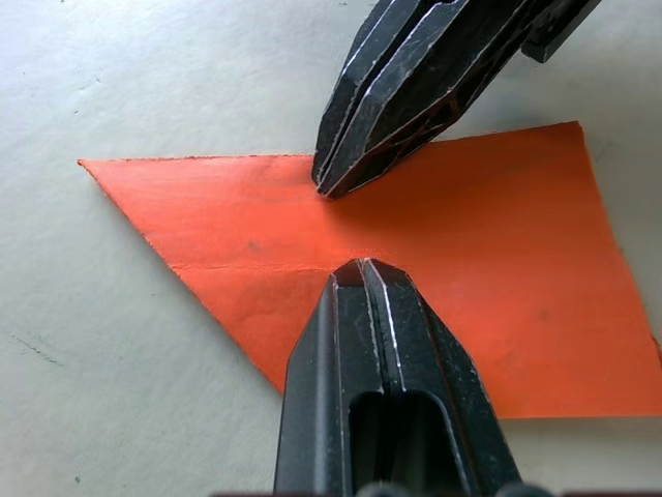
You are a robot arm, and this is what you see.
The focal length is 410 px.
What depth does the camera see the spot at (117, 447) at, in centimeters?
8.8 cm
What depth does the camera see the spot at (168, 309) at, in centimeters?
10.1 cm
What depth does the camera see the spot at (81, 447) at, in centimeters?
8.8 cm
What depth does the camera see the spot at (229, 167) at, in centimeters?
11.8 cm
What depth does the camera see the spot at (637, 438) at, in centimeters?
8.3 cm
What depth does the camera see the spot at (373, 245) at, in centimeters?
10.3 cm
